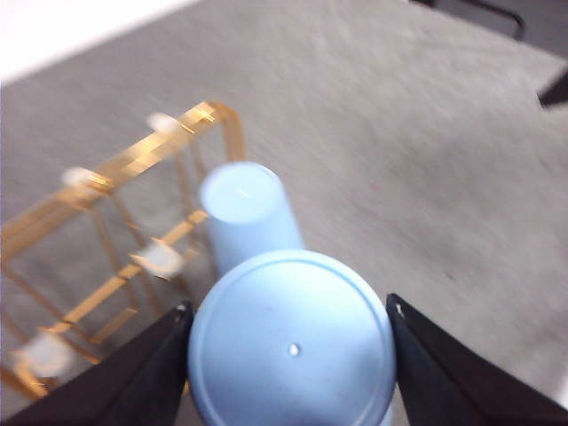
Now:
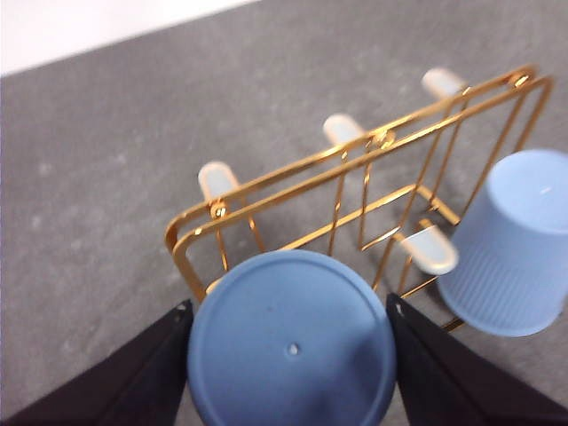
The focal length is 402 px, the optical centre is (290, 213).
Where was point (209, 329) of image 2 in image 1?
moved
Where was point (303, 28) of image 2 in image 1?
[83, 93]
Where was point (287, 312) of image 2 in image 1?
moved
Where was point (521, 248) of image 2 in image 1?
[236, 238]
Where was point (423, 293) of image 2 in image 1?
hidden
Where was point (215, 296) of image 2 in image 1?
moved
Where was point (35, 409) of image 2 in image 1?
on the gripper
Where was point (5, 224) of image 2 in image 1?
out of view
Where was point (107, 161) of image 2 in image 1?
out of view
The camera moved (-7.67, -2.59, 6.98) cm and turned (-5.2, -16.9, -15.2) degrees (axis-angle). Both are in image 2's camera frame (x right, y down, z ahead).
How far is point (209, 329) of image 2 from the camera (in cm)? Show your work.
Same point in image 1: it moved, so can't triangulate
Depth by eye ≈ 11.1 cm
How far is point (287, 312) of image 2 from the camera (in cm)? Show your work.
Same point in image 1: it moved, so can't triangulate
Depth by eye ≈ 11.5 cm
